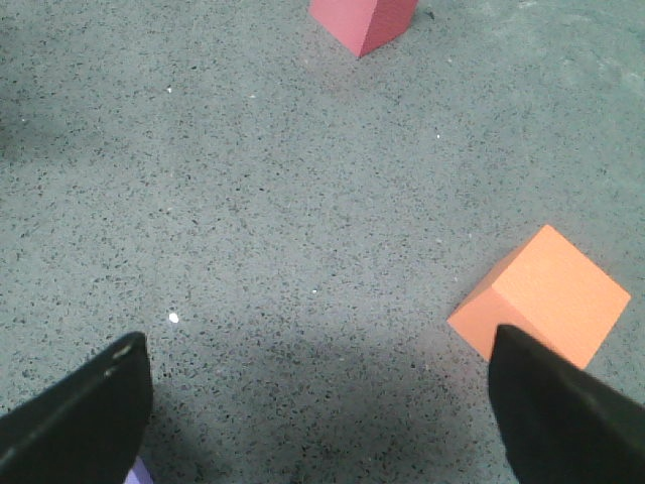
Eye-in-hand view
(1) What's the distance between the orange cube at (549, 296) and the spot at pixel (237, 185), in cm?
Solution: 20.1 centimetres
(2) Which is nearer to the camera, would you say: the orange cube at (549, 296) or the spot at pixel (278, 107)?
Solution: the orange cube at (549, 296)
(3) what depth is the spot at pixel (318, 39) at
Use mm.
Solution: 412 millimetres
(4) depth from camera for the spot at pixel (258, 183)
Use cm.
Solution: 33.7 centimetres
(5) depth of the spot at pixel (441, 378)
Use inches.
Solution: 11.7 inches
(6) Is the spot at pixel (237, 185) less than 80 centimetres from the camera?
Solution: yes
